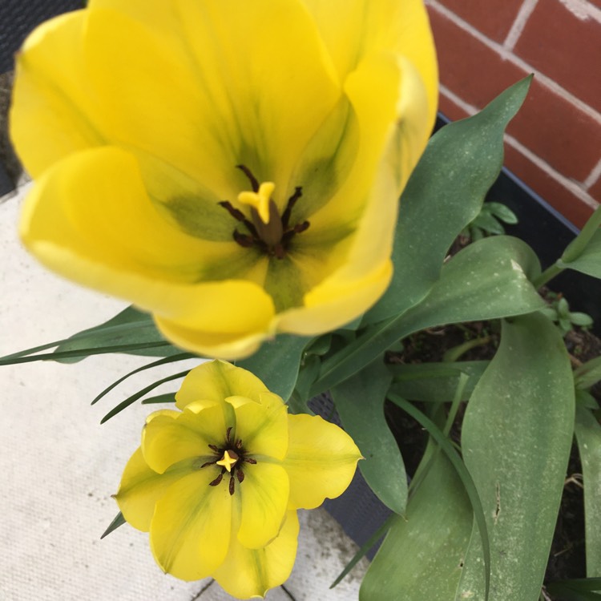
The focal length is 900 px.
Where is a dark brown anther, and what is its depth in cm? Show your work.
Location: (291, 205)
Endpoints: (284, 228), (300, 186)
Apparent size = sqrt((300 - 284)^2 + (228 - 186)^2) = 45 px
Actual size: about 1.2 cm
Depth = focal length * actual size / apparent size = 900 * 1.2 / 45 = 24.0 cm
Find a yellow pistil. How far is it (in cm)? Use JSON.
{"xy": [260, 199], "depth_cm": 20.4}
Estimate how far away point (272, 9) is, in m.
0.189
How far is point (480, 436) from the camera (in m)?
0.284
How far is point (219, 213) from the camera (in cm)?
23.3
